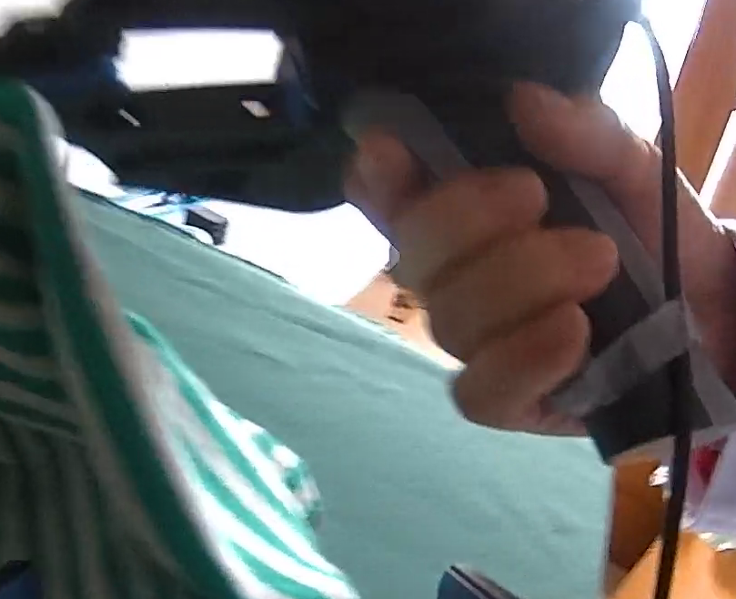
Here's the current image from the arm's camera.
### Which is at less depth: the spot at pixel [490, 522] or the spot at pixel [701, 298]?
The spot at pixel [701, 298].

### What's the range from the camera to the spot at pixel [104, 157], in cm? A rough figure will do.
About 18 centimeters.

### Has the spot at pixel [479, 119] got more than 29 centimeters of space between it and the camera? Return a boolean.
False

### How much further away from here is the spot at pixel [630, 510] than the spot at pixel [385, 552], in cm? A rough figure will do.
About 125 centimeters.

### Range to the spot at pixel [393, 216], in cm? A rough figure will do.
About 19 centimeters.

